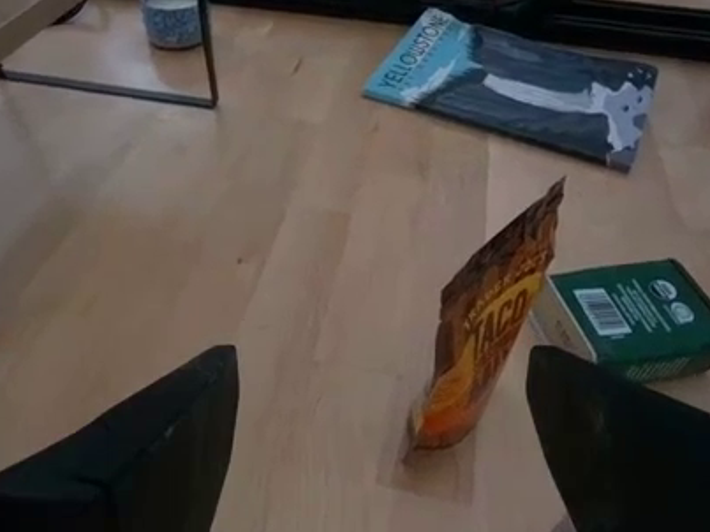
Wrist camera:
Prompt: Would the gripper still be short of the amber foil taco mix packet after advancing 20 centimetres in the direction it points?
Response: No.

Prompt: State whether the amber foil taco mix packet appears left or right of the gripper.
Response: Right.

